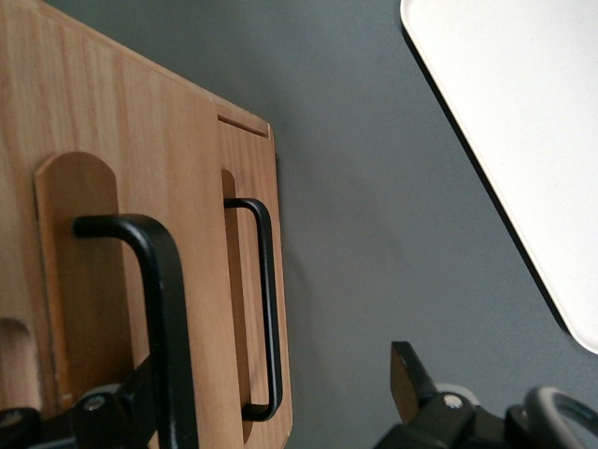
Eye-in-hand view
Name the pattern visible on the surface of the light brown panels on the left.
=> Wood grain
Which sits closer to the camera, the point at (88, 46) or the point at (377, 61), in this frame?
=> point at (88, 46)
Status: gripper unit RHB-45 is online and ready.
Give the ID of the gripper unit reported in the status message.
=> RHB-45
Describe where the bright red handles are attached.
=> The handles are black, not red, and they are attached to the light brown wooden fronts.
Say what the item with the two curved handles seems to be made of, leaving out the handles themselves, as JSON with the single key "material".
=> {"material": "wood"}
